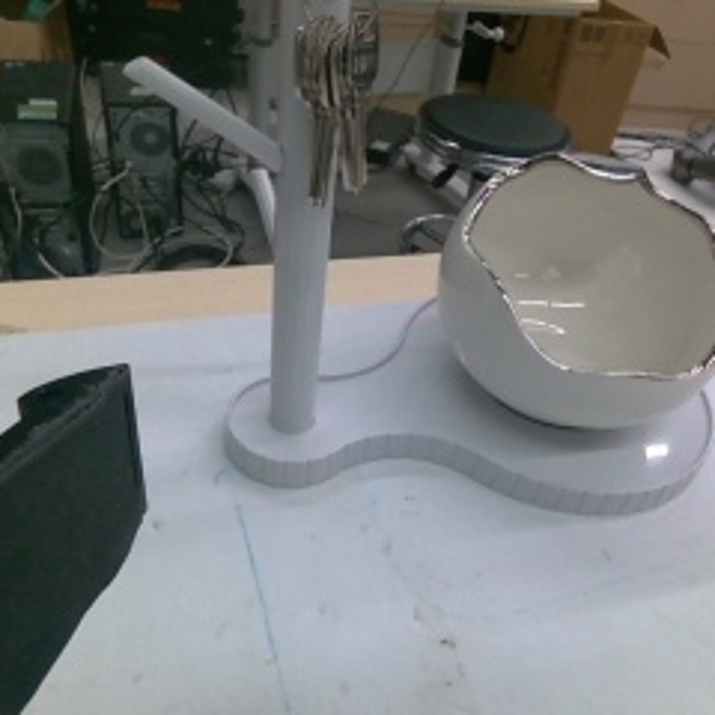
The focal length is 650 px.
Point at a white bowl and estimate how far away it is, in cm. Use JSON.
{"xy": [591, 296], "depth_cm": 35.3}
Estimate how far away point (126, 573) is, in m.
0.239
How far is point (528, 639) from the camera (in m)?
0.241
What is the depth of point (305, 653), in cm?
22.5
